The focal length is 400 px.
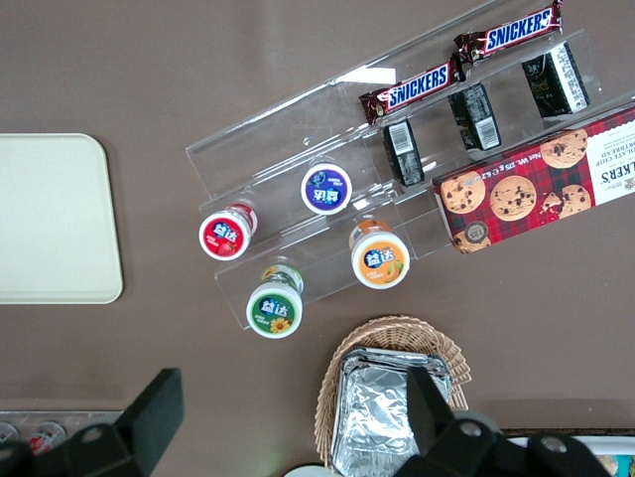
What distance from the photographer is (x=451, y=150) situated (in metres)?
0.550

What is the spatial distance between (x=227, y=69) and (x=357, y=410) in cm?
50.2

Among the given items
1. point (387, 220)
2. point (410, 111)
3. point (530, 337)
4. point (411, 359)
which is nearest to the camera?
point (410, 111)

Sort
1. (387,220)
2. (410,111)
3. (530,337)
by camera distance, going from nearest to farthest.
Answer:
1. (410,111)
2. (387,220)
3. (530,337)

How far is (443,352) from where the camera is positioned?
0.591 m

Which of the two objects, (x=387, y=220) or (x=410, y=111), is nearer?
(x=410, y=111)

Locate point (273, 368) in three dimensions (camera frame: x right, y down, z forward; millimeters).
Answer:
(-80, 212, 629)

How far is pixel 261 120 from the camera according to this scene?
545 mm

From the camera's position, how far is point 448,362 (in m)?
0.593

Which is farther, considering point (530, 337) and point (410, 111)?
point (530, 337)

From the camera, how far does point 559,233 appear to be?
1.907 ft

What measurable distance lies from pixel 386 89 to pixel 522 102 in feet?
0.682

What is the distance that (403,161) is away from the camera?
44.8 centimetres

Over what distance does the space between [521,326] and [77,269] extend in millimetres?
685

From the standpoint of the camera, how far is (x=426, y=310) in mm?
607

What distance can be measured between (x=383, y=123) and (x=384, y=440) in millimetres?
428

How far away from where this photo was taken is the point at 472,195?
0.403m

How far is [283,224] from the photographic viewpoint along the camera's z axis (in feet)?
1.889

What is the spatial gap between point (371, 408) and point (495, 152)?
0.371m

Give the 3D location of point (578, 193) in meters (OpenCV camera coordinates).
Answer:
(0.258, -0.043, 0.400)

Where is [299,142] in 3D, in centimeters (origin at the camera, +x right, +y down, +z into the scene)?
(-3.4, -13.0, 55.1)

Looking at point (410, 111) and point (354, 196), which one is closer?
point (410, 111)

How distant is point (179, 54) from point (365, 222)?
345 millimetres
